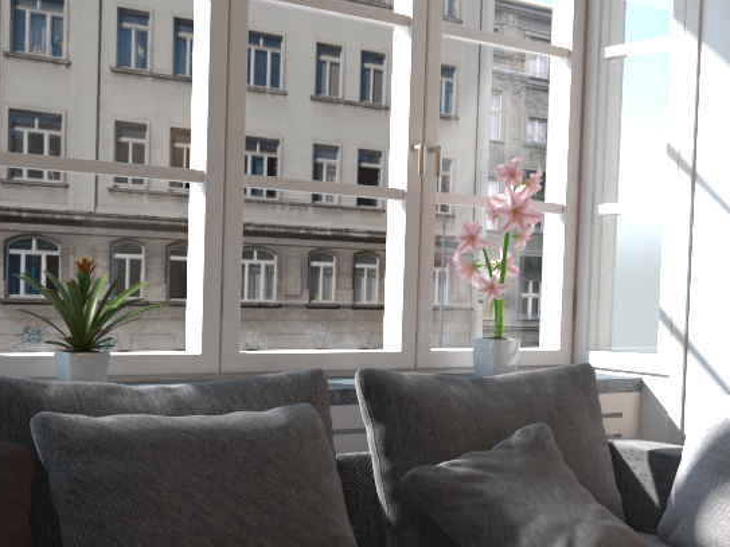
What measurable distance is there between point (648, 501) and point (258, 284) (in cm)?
4937

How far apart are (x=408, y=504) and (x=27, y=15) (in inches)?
2063

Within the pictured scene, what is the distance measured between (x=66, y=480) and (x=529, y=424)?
1.29 m

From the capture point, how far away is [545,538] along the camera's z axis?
2649 mm

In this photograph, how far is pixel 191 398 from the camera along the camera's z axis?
2.64m

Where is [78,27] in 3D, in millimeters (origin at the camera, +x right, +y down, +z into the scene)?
(-12226, -10491, 52129)

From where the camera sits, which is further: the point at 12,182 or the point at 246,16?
the point at 12,182

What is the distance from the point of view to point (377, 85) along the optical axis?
5283 cm

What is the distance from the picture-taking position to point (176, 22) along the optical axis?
172 feet

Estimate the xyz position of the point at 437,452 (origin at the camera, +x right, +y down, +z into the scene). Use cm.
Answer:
(18, 44, 289)

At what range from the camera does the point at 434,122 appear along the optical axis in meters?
3.75

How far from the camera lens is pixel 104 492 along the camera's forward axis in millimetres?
2268

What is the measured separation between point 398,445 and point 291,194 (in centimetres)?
5002

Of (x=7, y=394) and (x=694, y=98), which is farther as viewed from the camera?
(x=694, y=98)

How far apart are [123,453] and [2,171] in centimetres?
5189

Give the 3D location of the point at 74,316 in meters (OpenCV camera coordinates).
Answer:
(-0.69, 0.10, 2.86)

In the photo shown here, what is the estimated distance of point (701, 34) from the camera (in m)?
3.73

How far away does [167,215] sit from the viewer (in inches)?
2063

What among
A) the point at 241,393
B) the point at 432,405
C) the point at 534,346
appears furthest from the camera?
the point at 534,346

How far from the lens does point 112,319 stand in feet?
171

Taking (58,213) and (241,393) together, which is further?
(58,213)

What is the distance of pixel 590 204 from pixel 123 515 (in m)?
2.30

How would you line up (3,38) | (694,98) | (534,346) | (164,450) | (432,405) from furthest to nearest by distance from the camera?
(534,346) → (3,38) → (694,98) → (432,405) → (164,450)
